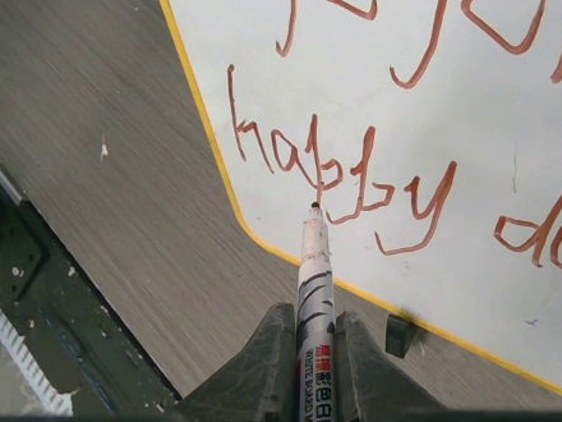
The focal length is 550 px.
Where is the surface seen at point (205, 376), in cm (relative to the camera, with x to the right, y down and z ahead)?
(-6.0, 13.4, 44.4)

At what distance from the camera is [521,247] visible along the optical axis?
235 millimetres

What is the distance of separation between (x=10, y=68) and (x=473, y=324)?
0.54 m

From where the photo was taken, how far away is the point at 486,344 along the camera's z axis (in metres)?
0.30

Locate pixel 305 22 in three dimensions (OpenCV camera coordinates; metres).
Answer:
(0.011, -0.078, 0.237)

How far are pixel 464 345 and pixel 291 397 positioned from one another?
0.779 feet

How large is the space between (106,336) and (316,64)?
1.168 ft

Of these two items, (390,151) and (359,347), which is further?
(390,151)

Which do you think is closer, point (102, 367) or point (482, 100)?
point (482, 100)

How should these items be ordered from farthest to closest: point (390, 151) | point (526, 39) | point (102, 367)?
point (102, 367)
point (390, 151)
point (526, 39)

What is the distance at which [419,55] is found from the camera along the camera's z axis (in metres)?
0.21

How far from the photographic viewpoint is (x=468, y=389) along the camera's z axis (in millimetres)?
332

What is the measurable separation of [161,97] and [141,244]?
12.7 cm

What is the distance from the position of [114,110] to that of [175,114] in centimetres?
7.5

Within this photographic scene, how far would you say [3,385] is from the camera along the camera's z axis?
57.5 centimetres

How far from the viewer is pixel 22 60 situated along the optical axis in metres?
0.60

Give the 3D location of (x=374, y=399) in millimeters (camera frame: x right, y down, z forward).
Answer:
(14, 29, 82)

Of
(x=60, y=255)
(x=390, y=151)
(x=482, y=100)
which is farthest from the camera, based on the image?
(x=60, y=255)

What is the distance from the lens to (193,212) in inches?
18.23

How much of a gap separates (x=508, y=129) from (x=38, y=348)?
0.50m

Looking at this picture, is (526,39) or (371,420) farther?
(526,39)

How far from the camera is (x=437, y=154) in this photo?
0.769 ft

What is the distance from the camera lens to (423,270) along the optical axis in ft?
0.96
